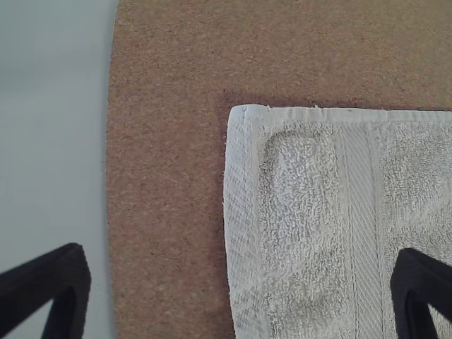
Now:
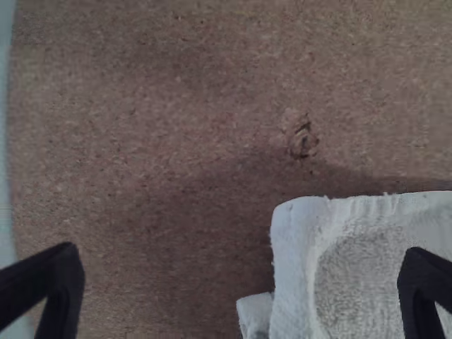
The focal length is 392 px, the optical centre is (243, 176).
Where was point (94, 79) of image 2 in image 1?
[186, 206]
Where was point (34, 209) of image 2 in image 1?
[137, 304]
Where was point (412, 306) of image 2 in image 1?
on the gripper
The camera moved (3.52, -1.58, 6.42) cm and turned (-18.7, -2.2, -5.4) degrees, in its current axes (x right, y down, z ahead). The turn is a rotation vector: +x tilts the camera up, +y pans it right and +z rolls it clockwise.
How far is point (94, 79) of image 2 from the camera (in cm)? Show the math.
Same point in image 1: (186, 206)
Lens distortion: too large to triangulate
Estimated depth ~ 13.3 cm
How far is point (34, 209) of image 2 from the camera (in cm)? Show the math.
Same point in image 1: (137, 304)
Lens distortion: too large to triangulate
Estimated depth ~ 14.1 cm
